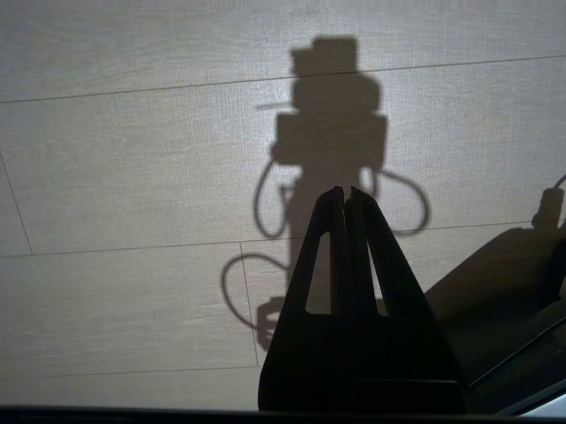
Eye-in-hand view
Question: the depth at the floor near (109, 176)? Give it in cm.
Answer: 50.1

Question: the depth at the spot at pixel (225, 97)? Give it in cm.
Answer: 45.9

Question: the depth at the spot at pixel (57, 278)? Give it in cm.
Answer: 55.2

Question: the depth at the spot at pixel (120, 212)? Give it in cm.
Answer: 51.4

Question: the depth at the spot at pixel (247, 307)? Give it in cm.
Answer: 53.7

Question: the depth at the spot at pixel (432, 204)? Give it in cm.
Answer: 47.3

